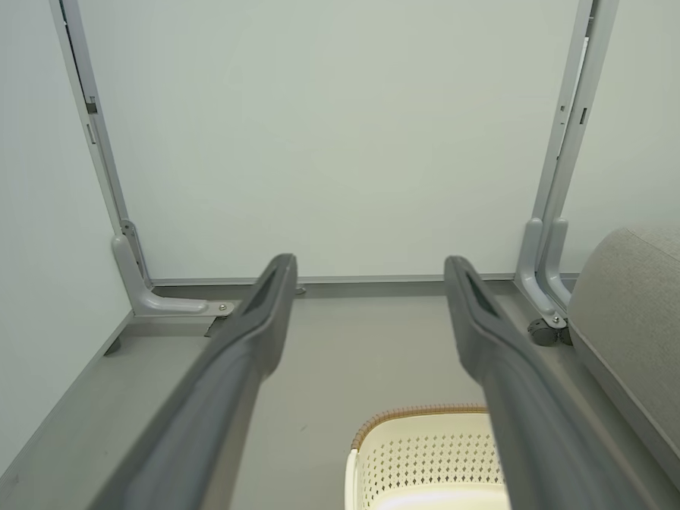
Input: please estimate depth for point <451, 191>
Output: 85.1 centimetres
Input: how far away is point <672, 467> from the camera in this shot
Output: 49.0 centimetres
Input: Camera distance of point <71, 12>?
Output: 66.3 centimetres
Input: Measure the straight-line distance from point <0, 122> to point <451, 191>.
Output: 79.8 centimetres
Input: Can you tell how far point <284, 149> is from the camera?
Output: 80.0 centimetres
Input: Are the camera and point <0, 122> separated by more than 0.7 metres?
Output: no
